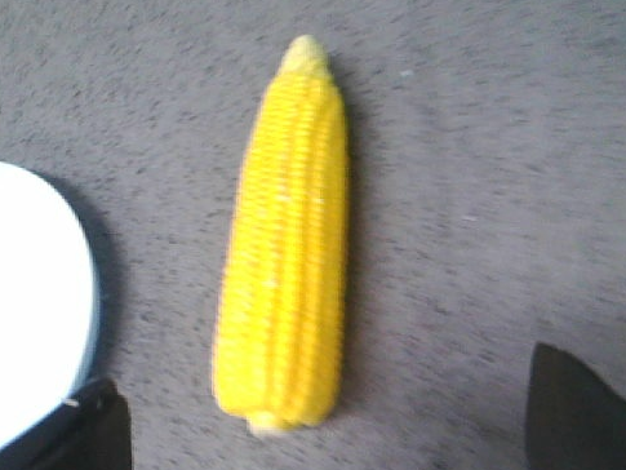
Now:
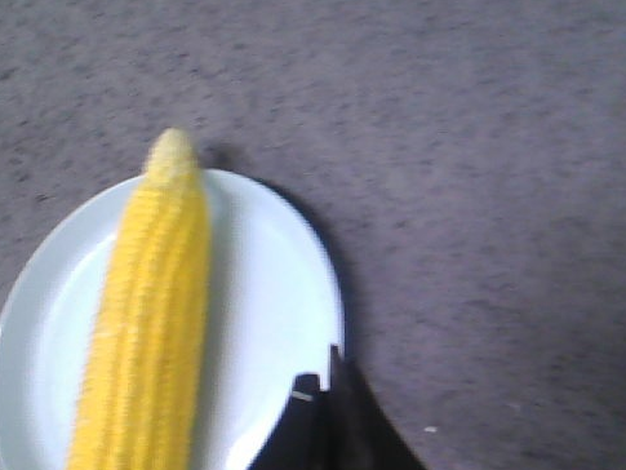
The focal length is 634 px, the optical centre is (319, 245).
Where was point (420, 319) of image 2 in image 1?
[167, 240]
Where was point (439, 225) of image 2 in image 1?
[174, 161]
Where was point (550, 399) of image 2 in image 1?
hidden
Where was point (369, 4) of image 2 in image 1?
[98, 10]
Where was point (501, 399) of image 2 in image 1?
hidden
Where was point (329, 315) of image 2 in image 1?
[77, 249]
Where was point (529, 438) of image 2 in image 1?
hidden
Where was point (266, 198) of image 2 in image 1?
[13, 169]
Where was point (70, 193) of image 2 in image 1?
out of view
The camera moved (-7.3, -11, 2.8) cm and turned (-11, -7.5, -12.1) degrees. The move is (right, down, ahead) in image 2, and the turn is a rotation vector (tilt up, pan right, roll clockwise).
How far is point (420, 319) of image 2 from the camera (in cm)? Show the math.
In image 1: (167, 240)
Lens distortion: small
Without the rotation = (167, 240) rotated by (11, 7.5, 12.1) degrees = (267, 95)
Parallax in y = 95 - 319 = -224 px
Pixels from centre = 95 - 245 = -150 px
Depth = (focal length * move down - pixels from centre * move ahead) / parallax = (634 * (-11) - (-150) * 2.8) / (-224) = (-6974 - (-420)) / (-224) = -6554 / (-224) = 29.3 cm
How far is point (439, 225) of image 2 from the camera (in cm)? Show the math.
In image 1: (174, 161)
Lens distortion: small
Without the rotation = (174, 161) rotated by (11, 7.5, 12.1) degrees = (288, 15)
Parallax in y = 15 - 225 = -210 px
Pixels from centre = 15 - 245 = -230 px
Depth = (focal length * move down - pixels from centre * move ahead) / parallax = (634 * (-11) - (-230) * 2.8) / (-210) = (-6974 - (-644)) / (-210) = -6330 / (-210) = 30.1 cm
